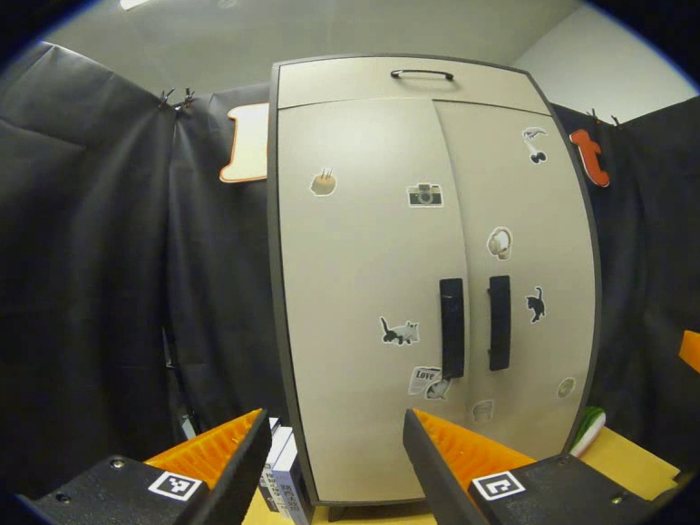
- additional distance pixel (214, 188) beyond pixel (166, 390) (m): 0.15
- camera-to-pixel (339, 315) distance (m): 0.35
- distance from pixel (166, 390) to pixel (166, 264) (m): 0.38
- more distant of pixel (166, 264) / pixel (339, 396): pixel (166, 264)
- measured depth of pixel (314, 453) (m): 0.34
